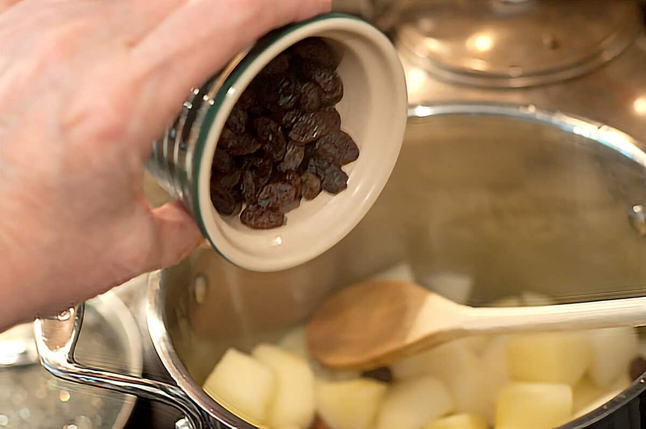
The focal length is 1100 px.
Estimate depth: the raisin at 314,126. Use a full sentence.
The distance between the lens and the raisin at 314,126 is 0.333 metres.
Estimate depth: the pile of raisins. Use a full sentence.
The distance between the lens and the pile of raisins is 0.336 metres.
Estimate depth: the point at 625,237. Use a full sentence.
The distance between the lens and the point at 625,237 is 0.432 metres.
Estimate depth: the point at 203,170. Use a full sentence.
The distance between the lens and the point at 203,170 is 0.298 metres.
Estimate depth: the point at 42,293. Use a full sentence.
The distance between the lens and the point at 42,293 is 0.296 metres.
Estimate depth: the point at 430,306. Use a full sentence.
The distance between the lens and the point at 430,306 is 0.422 metres.
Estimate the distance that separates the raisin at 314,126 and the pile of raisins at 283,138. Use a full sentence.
The raisin at 314,126 and the pile of raisins at 283,138 are 0.010 metres apart.
